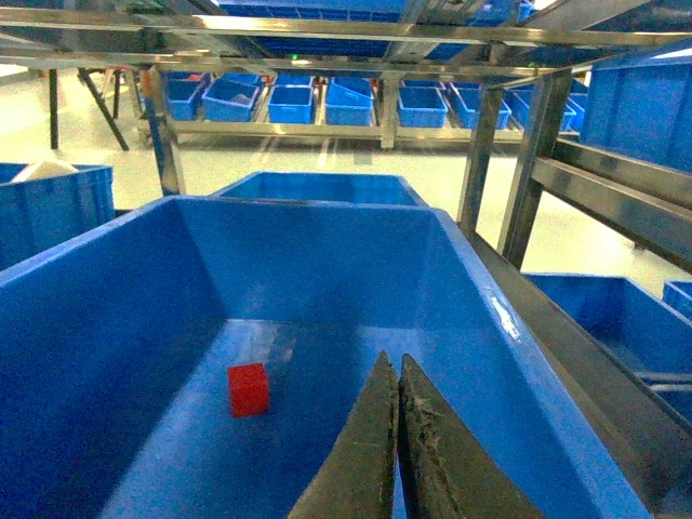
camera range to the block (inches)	16
